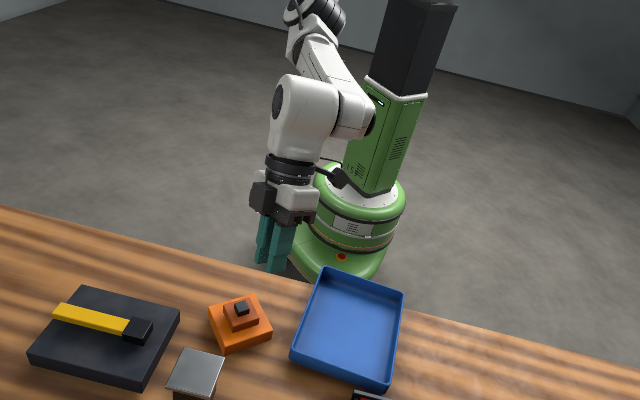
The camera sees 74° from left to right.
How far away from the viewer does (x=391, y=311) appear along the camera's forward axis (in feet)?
2.880

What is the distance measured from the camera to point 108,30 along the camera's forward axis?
3847 mm

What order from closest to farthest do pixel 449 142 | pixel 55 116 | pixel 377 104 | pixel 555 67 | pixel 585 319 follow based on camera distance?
pixel 377 104, pixel 585 319, pixel 55 116, pixel 449 142, pixel 555 67

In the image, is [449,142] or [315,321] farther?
[449,142]

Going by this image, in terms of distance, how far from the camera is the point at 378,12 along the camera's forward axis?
4.594 metres

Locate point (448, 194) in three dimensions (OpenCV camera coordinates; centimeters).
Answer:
(83.8, -3.6, 279.1)

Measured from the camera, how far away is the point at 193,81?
3.368 m

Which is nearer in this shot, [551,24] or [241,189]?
[241,189]

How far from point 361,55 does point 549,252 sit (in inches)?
118.52

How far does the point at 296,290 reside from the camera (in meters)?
0.878

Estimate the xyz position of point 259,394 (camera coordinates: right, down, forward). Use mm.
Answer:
(-98, 315, 693)

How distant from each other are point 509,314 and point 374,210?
951 mm

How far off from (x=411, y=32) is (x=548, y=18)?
389.6 centimetres

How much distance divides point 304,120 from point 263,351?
0.434 meters

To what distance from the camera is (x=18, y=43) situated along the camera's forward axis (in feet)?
10.816

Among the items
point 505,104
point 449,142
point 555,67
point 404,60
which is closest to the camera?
point 404,60

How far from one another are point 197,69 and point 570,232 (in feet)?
9.944

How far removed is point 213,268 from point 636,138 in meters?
4.886

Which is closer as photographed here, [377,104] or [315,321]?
[315,321]

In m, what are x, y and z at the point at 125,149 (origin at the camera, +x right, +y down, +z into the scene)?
(-1.133, -0.294, 2.493)

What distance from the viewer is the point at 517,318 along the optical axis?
204.1cm

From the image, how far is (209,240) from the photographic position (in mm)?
2051

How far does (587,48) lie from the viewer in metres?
4.477
